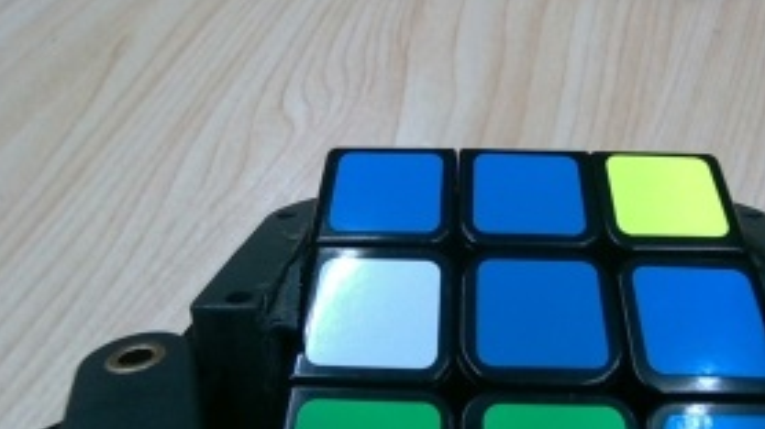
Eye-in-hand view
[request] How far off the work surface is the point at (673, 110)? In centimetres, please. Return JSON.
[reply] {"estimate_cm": 0.0}
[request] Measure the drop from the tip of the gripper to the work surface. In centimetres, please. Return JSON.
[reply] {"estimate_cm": 3.7}
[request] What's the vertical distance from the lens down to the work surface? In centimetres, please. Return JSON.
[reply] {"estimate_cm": 13.2}
